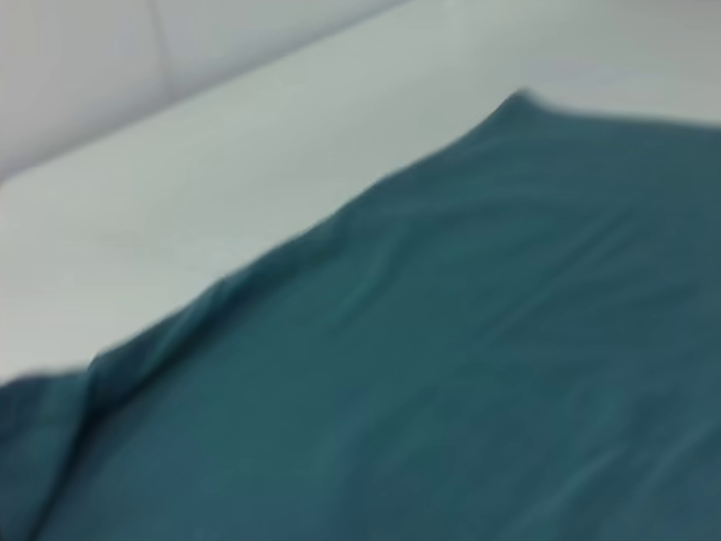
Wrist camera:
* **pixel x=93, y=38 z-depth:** 90.4 cm.
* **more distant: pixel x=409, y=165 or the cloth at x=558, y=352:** Pixel x=409, y=165.
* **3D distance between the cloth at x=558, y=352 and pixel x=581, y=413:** 4.8 cm.
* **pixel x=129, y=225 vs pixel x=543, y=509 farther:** Pixel x=129, y=225.
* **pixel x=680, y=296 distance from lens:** 51.8 cm.
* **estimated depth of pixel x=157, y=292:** 62.8 cm.
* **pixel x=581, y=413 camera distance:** 45.0 cm.
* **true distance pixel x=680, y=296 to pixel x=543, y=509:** 16.6 cm.
